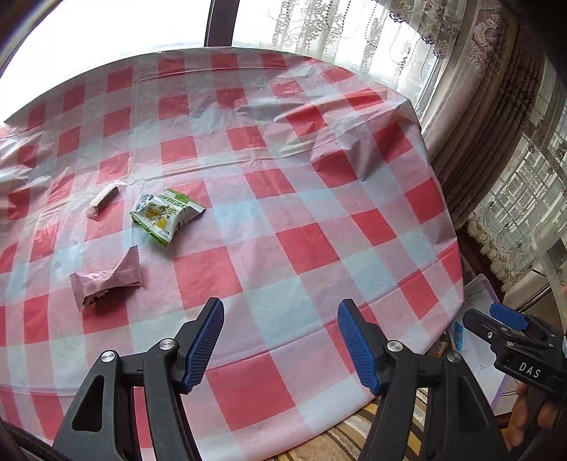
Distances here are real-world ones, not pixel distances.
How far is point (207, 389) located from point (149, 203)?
0.617 feet

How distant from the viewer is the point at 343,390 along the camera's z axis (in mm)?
154

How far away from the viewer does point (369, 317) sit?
0.20 metres

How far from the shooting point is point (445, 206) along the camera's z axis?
0.894ft

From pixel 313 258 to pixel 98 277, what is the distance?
0.722 ft

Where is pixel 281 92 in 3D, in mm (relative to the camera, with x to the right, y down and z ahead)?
(4, -304, 360)

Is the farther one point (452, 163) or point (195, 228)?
point (452, 163)

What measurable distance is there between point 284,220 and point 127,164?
25.9 cm

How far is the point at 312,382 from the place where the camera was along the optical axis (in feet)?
0.52

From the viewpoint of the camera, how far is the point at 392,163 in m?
0.30

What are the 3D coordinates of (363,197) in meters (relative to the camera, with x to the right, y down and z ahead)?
(0.129, -0.073, 0.313)

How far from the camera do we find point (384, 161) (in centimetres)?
30.4

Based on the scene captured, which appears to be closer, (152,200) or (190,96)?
(152,200)

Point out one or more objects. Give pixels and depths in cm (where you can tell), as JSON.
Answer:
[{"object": "table", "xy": [319, 220], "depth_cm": 26.8}, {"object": "red-and-white checked plastic cloth", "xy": [283, 198], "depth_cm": 27.9}, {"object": "window", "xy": [106, 32]}]

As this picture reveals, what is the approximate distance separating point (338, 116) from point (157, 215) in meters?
0.31

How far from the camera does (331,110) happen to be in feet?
1.05

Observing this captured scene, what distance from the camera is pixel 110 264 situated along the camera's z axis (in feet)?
0.58
